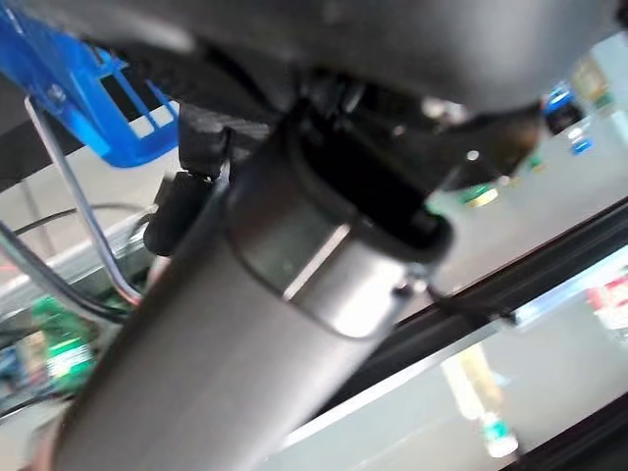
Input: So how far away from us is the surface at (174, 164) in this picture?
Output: ~60.4 cm
